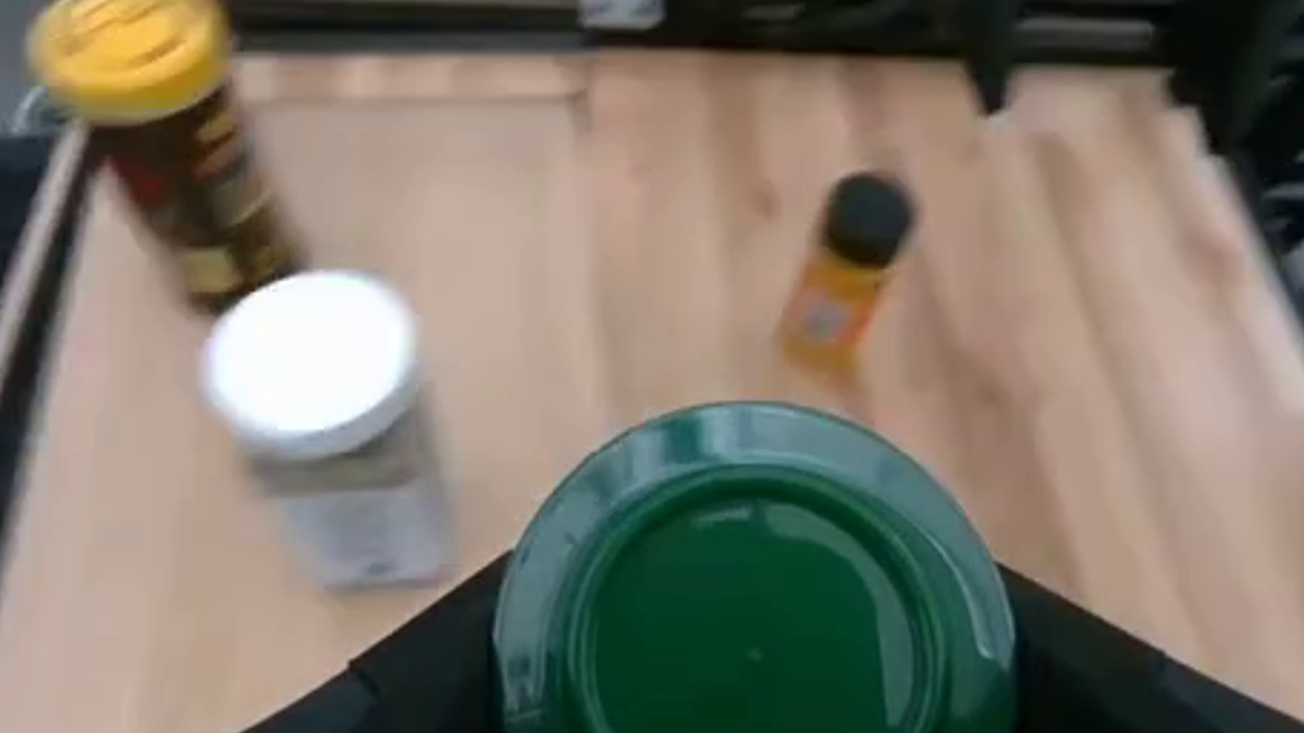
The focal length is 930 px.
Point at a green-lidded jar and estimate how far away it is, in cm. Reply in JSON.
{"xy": [755, 634], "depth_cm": 7.7}
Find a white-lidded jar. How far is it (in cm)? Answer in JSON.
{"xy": [310, 373], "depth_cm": 21.4}
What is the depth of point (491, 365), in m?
0.346
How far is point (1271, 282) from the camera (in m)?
0.615
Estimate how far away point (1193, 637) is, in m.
0.479
